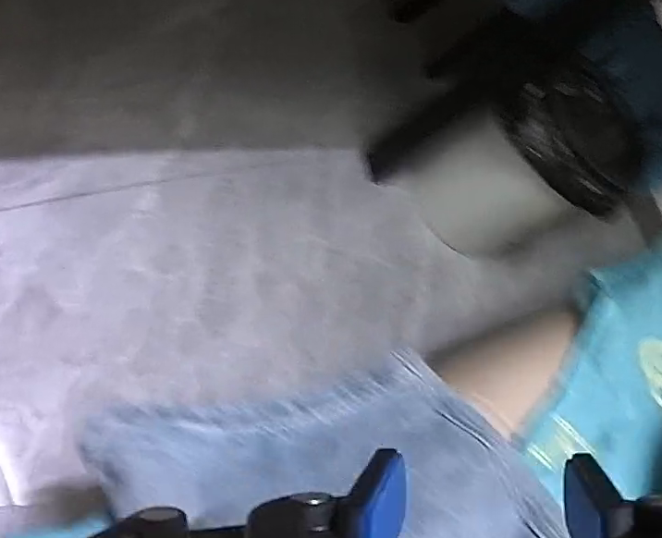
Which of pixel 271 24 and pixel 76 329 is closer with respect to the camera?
pixel 76 329

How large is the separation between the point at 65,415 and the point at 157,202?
0.257 m

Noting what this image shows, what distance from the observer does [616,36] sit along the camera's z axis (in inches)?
33.49

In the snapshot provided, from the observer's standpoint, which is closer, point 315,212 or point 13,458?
point 13,458

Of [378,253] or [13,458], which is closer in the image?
[13,458]

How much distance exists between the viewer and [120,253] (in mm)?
713

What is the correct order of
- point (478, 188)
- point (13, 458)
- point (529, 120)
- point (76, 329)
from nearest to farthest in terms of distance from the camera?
point (13, 458) → point (76, 329) → point (529, 120) → point (478, 188)

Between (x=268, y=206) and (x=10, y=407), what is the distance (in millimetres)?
391

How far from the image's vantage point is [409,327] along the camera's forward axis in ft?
2.921

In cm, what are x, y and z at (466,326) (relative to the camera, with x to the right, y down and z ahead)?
(18.9, 8.1, 94.8)

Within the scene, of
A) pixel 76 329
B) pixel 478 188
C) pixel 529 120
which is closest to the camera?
pixel 76 329

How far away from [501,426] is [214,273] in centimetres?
44.4

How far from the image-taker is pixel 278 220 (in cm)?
84.1

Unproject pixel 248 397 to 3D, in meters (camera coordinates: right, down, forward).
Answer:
(-0.092, 0.137, 0.733)

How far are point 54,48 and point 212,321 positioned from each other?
1.235ft

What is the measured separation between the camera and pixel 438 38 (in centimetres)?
114.2

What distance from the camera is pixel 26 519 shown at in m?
0.563

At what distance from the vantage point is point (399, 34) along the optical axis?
43.28 inches

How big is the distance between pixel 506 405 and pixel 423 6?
0.855 meters

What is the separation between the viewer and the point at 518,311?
1.023 metres

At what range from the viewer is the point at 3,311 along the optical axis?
62.4 cm

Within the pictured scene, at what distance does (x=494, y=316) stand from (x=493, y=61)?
38.8 centimetres

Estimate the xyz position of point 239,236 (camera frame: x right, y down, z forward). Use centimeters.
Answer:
(-10.7, -3.8, 80.3)
